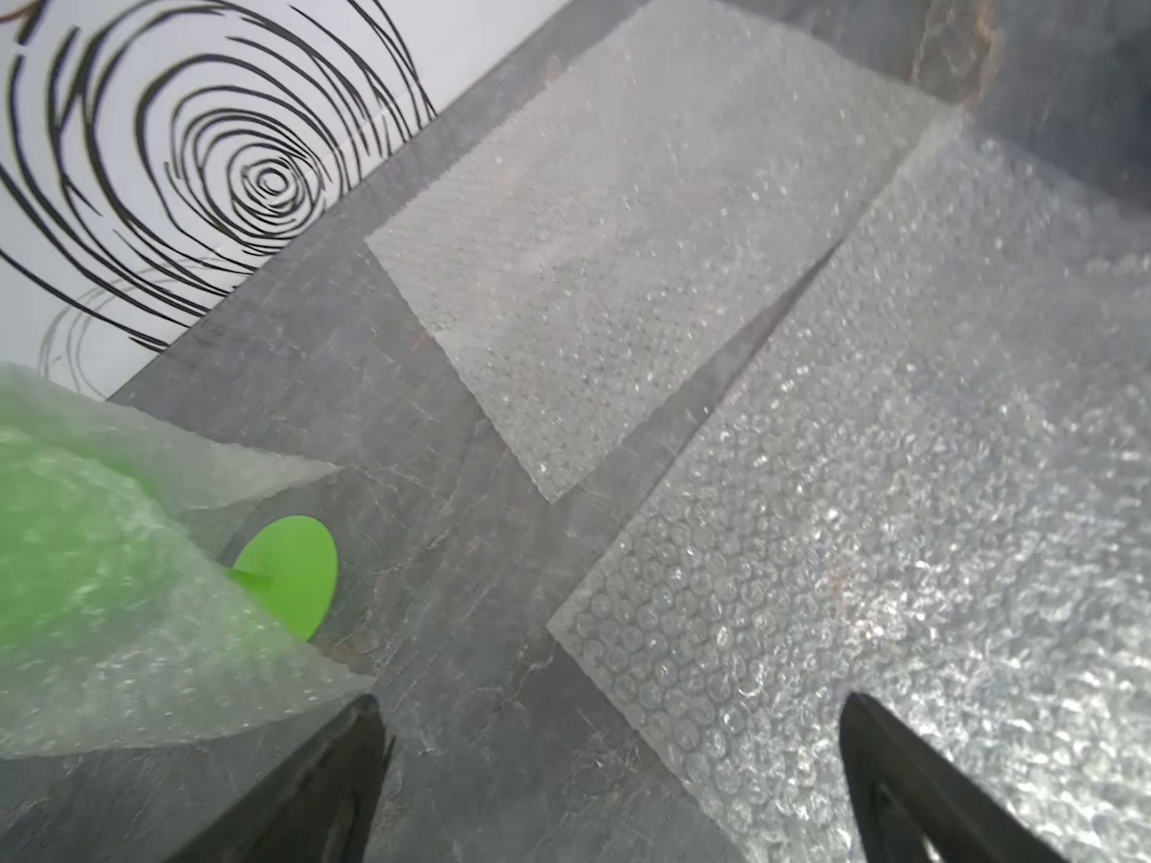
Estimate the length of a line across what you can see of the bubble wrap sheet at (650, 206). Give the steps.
Physical size ≈ 30.1 cm
Edge pixels: (459, 372), (830, 50)
Size in pixels = √((830 - 459)² + (372 - 50)²) = 491 px
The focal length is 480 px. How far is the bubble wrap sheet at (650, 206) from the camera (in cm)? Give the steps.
Distance from the camera = focal length × physical size / size in pixels = 480 × 30.1 / 491 = 29.4 cm
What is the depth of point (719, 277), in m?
0.26
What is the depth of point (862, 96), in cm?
28.5
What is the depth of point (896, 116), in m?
0.27
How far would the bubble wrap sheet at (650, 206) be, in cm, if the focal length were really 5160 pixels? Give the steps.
Distance from the camera = focal length × physical size / size in pixels = 5160 × 30.1 / 491 = 316.3 cm
